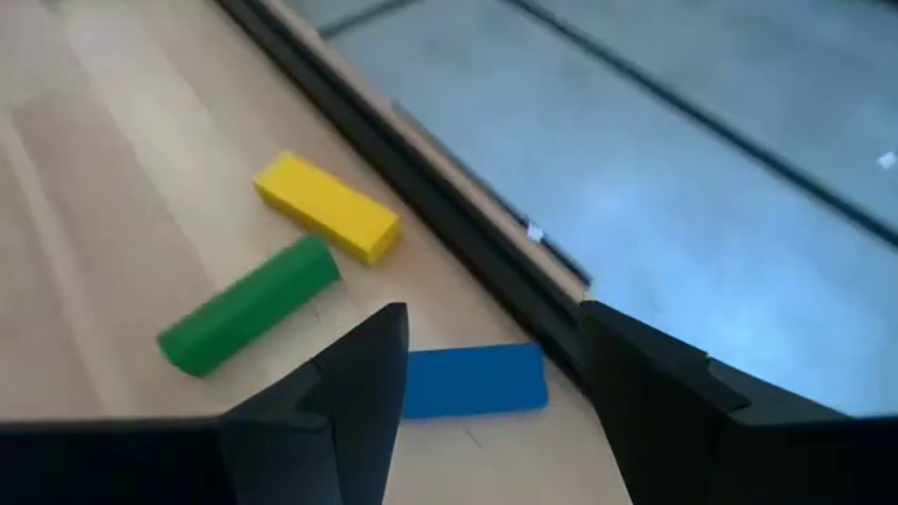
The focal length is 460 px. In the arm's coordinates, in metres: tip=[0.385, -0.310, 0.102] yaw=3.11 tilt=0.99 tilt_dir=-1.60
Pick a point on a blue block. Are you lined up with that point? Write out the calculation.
Blue block: pixel (470, 382)
Going straight down, the gripper lands at: (477, 440)
Gap right in the image ≈ -0.003 m
Gap up in the image ≈ 0.018 m
Image right, in the arm's axes = (cos(yaw), sin(yaw)) = (cos(3.11), sin(3.11)) = (-1.000, 0.032)
Image up, in the arm's axes = (-sin(yaw), cos(yaw)) = (-0.032, -1.000)
Move = gap right × image right + gap up × image up = -0.003 × (-1.000, 0.032) + 0.018 × (-0.032, -1.000) = (0.002, -0.018) m
Target = tip + move = (0.385, -0.310) + (0.002, -0.018) = (0.387, -0.328) m
Length of the move = √(0.002² + (-0.018)²) = 0.018 m
Lined up (within 0.02 m)? 0.018 < 0.02, so yes
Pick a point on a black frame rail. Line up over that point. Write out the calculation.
Black frame rail: pixel (463, 223)
Going straight down, the gripper lands at: (477, 440)
Gap right in the image ≈ -0.005 m
Gap up in the image ≈ 0.096 m
Image right, in the arm's axes = (cos(yaw), sin(yaw)) = (cos(3.11), sin(3.11)) = (-1.000, 0.032)
Image up, in the arm's axes = (-sin(yaw), cos(yaw)) = (-0.032, -1.000)
Move = gap right × image right + gap up × image up = -0.005 × (-1.000, 0.032) + 0.096 × (-0.032, -1.000) = (0.002, -0.096) m
Target = tip + move = (0.385, -0.310) + (0.002, -0.096) = (0.387, -0.406) m
Length of the move = √(0.002² + (-0.096)²) = 0.096 m
Lined up before moving (within 0.02 m)? 0.096 ≥ 0.02, so no
